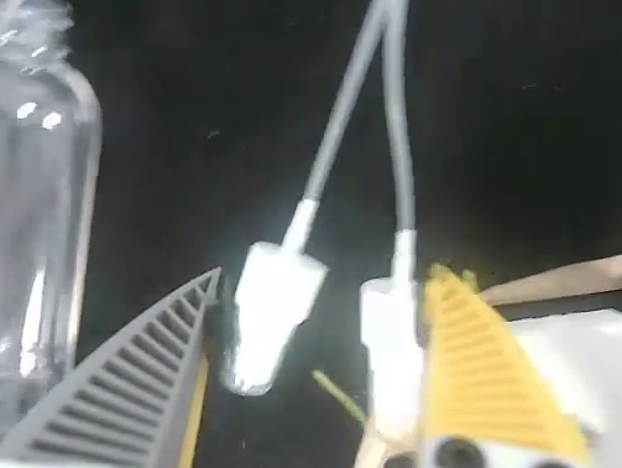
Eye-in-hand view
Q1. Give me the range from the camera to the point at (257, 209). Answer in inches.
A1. ~7.4in

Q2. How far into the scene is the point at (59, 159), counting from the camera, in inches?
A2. ~7.1in

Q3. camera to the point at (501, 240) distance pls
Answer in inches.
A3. ~7.7in

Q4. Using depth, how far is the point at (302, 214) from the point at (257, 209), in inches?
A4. ~0.6in

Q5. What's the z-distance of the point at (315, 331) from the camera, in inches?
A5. ~7.5in

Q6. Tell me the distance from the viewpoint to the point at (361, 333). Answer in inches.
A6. ~7.5in

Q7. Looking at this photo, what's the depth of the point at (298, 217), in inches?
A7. ~7.4in

